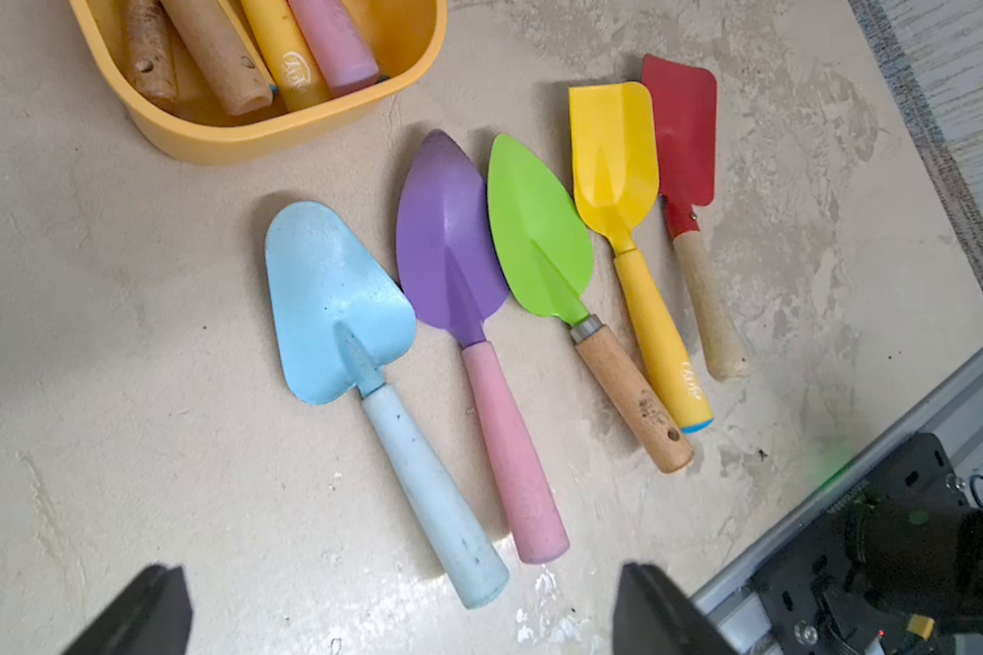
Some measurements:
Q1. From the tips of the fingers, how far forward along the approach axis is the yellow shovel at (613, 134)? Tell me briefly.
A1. Roughly 30.3 centimetres ahead of the tips.

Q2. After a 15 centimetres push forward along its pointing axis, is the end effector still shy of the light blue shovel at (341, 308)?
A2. Yes.

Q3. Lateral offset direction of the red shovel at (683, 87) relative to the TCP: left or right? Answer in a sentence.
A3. The answer is right.

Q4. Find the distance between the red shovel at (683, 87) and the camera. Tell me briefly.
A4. Roughly 40.6 centimetres.

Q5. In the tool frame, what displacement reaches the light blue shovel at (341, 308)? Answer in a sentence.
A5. Shift 3.1 centimetres to the left, 6.7 centimetres down and 19.2 centimetres forward.

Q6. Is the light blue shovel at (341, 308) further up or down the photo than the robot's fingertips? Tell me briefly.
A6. The light blue shovel at (341, 308) is further up in the photo.

